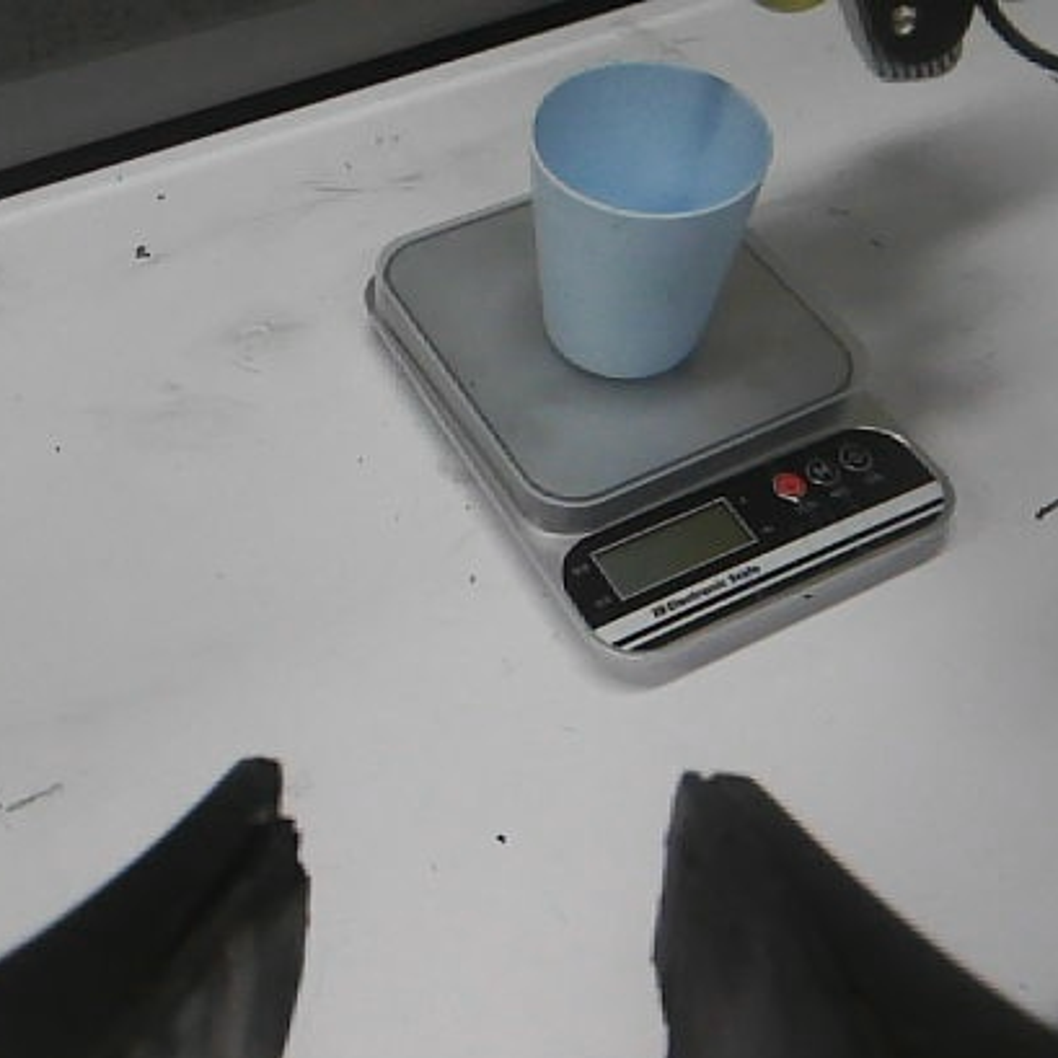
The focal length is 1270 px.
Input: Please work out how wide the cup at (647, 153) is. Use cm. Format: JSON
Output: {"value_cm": 7}
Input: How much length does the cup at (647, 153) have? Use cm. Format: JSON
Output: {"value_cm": 10}
